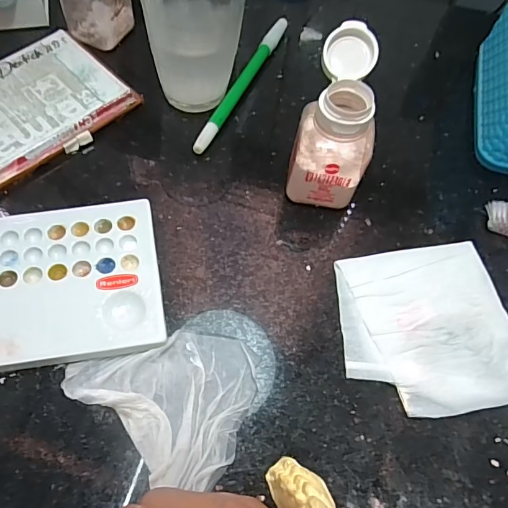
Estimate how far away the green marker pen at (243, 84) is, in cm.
31.5
